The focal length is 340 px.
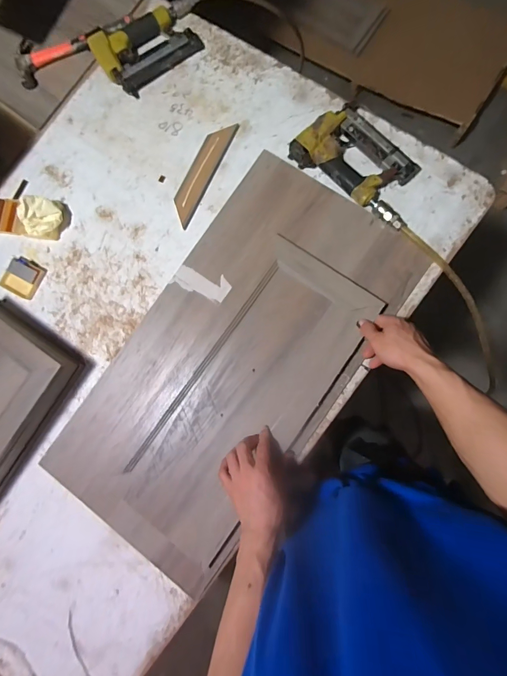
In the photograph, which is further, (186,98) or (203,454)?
(186,98)

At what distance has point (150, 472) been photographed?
1.950ft

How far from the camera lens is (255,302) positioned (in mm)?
604

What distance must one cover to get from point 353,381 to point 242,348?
0.20 metres

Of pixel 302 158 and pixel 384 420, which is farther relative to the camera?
pixel 384 420

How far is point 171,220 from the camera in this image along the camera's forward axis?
656 millimetres

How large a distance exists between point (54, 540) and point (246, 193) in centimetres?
72.2

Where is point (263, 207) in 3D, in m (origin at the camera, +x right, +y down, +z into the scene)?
(0.019, -0.242, 0.631)

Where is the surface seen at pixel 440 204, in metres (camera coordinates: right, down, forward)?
(0.332, -0.238, 0.605)

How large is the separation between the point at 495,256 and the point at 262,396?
1.29 metres

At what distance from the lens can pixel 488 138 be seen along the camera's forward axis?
55.62 inches

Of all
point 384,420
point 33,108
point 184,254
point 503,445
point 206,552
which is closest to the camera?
point 503,445

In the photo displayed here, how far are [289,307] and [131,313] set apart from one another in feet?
0.97

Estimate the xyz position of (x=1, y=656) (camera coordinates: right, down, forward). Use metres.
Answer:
(-0.440, 0.556, 0.593)

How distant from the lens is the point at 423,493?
42.1cm

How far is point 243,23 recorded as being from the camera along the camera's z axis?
1275 mm

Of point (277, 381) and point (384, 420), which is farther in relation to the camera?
point (384, 420)

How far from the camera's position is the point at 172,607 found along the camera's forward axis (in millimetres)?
576

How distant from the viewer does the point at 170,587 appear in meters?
0.58

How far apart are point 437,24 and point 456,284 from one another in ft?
4.25

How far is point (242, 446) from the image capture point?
532 mm

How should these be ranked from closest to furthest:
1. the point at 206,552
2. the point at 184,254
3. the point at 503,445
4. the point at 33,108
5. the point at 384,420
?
the point at 503,445 → the point at 206,552 → the point at 184,254 → the point at 33,108 → the point at 384,420

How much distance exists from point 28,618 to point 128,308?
581 mm
